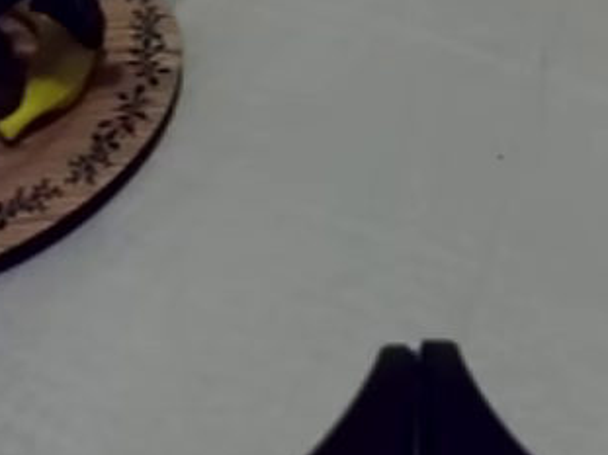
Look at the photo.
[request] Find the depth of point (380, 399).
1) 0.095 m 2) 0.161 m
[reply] 1
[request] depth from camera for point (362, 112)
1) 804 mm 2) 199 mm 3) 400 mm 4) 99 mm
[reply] 3
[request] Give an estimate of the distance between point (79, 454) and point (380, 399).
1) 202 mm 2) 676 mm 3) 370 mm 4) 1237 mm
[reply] 1
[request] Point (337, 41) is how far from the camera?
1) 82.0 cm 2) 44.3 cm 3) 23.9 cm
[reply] 2
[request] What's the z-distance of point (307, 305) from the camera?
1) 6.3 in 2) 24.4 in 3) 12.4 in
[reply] 3
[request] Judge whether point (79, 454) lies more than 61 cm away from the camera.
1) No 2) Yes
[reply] 1
